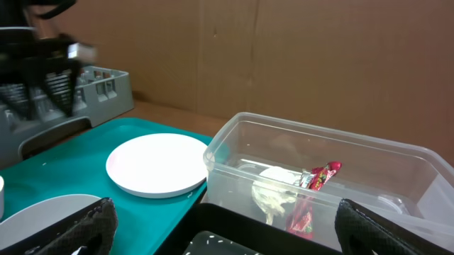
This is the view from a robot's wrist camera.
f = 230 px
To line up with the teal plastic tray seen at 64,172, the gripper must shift left.
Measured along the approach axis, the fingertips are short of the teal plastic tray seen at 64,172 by 0.245 m.
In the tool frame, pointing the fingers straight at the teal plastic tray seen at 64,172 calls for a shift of 0.274 m to the left and 0.160 m down.
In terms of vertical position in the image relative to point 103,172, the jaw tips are further down.
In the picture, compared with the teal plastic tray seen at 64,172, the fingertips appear lower.
